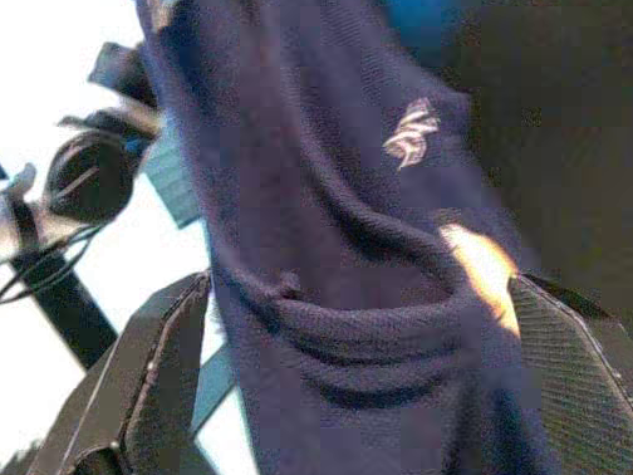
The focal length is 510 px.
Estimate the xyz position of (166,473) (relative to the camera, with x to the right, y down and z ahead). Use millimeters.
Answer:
(-23, 37, 79)

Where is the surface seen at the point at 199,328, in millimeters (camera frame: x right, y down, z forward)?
(-23, 18, 101)

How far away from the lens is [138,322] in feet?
0.288

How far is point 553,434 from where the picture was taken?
0.302ft

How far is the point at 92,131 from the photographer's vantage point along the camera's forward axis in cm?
33.2

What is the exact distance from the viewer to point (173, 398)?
0.084m

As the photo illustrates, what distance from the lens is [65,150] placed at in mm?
325

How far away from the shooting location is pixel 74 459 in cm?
6.5

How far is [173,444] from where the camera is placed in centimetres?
8.3

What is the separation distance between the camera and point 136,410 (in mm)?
72

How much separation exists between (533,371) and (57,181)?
32.0 centimetres

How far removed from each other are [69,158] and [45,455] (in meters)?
0.297

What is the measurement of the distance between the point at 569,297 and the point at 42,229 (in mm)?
348

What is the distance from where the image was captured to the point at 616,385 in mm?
75

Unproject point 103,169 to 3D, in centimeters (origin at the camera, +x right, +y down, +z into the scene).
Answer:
(-14.5, -4.7, 33.9)

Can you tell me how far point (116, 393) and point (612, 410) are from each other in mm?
73
